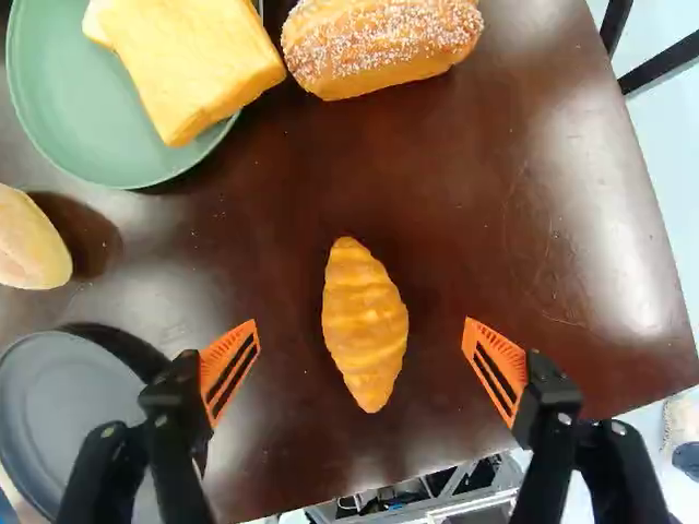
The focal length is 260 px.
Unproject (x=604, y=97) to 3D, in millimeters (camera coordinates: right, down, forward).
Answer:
(187, -134, 195)

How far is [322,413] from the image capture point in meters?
0.245

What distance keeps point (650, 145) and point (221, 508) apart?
1380mm

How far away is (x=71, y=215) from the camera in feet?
0.812

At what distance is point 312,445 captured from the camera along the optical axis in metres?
0.250

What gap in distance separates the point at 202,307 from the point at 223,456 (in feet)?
0.511

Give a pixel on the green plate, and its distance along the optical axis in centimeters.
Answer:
[85, 109], 22.4 centimeters

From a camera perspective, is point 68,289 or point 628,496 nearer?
point 628,496

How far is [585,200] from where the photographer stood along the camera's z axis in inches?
8.05

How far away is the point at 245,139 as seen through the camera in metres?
0.224

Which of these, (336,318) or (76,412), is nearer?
(336,318)

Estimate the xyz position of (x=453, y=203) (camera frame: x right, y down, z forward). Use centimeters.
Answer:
(7.7, -5.6, 21.4)

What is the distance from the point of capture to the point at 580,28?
19.0cm

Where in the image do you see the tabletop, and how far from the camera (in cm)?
[492, 219], 21.3 cm

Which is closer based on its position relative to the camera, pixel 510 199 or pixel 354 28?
pixel 354 28

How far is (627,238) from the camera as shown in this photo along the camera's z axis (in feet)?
0.671

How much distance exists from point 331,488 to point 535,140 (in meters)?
0.361

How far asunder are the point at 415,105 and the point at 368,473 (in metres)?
0.331

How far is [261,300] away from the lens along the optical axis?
9.40 inches
